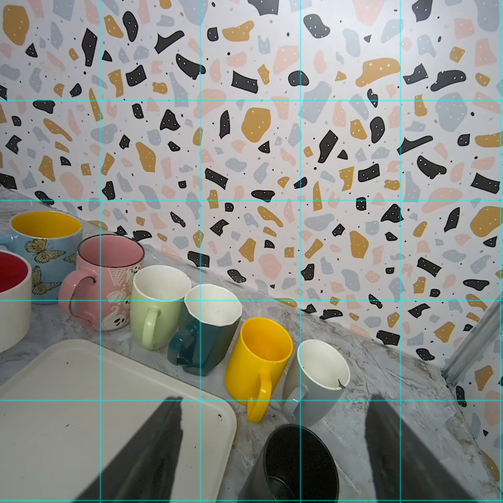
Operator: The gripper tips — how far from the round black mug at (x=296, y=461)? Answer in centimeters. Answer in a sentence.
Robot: I estimate 28.6 cm.
